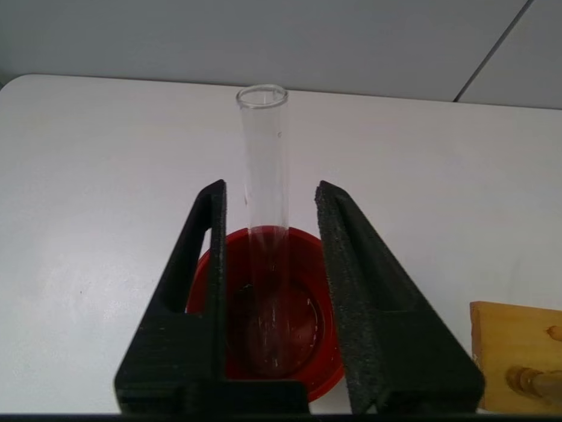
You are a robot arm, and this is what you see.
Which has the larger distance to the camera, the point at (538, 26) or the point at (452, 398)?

The point at (538, 26) is farther.

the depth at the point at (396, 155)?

312 mm or so.

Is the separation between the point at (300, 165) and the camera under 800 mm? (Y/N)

Y

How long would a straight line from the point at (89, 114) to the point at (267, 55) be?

roughly 162 mm

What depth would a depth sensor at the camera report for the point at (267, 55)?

Close to 292 mm.

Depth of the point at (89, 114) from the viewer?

320 mm or so.

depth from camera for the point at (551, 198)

Its depth is about 303 mm.

